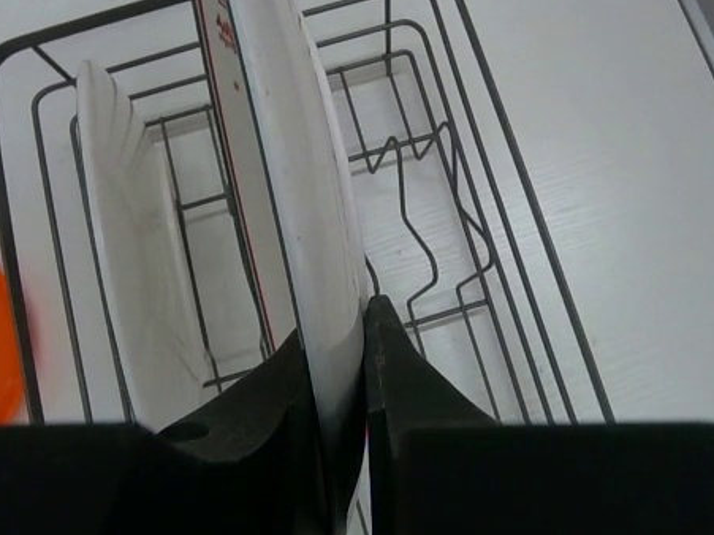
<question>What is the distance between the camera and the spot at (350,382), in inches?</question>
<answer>4.5 inches</answer>
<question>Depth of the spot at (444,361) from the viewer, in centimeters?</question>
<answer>38.8 centimeters</answer>
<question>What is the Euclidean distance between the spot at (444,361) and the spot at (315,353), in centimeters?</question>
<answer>29.3 centimeters</answer>
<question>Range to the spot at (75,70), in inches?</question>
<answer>17.2 inches</answer>
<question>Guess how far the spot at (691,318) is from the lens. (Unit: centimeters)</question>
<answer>38.3 centimeters</answer>
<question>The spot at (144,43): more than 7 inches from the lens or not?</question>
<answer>yes</answer>
